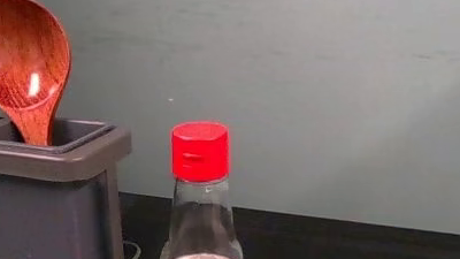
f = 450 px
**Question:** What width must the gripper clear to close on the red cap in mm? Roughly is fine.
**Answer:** 27

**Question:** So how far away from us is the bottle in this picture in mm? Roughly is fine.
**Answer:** 237

